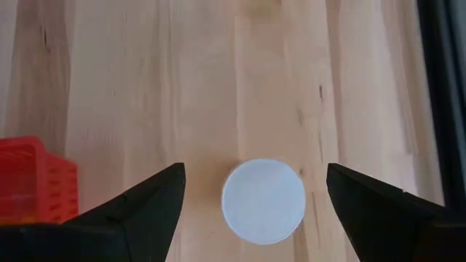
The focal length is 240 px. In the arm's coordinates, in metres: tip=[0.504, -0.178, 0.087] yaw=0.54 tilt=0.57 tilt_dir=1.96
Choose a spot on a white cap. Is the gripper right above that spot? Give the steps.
White cap: at (264, 193)
Spot straight below the gripper: (254, 172)
Offset right in the image ~ 0.005 m
Offset up in the image ~ -0.011 m
Image right, in the arm's axes = (cos(yaw), sin(yaw)) = (cos(0.54), sin(0.54)) = (0.858, 0.514)
Image up, in the arm's axes = (-sin(yaw), cos(yaw)) = (-0.514, 0.858)
Move = offset right * image right + offset up * image up = 0.005 * (0.858, 0.514) + (-0.011) * (-0.514, 0.858) = (0.010, -0.007) m
Goal = tip + move = (0.504, -0.178) + (0.010, -0.007) = (0.514, -0.185) m
Length of the move = sqrt(0.010**2 + (-0.007)**2) = 0.012 m
Lined up (within 0.02 m)? 0.012 < 0.02, so yes
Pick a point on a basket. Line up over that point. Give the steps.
Basket: at (38, 175)
Spot straight below the gripper: (254, 172)
Offset right in the image ~ -0.117 m
Offset up in the image ~ -0.002 m
Image right, in the arm's axes = (cos(yaw), sin(yaw)) = (cos(0.54), sin(0.54)) = (0.858, 0.514)
Image up, in the arm's axes = (-sin(yaw), cos(yaw)) = (-0.514, 0.858)
Move = offset right * image right + offset up * image up = -0.117 * (0.858, 0.514) + (-0.002) * (-0.514, 0.858) = (-0.099, -0.062) m
Goal = tip + move = (0.504, -0.178) + (-0.099, -0.062) = (0.405, -0.240) m
Length of the move = sqrt((-0.099)**2 + (-0.062)**2) = 0.117 m
Lined up to begin with (within 0.02 m)? 0.117 >= 0.02, so no
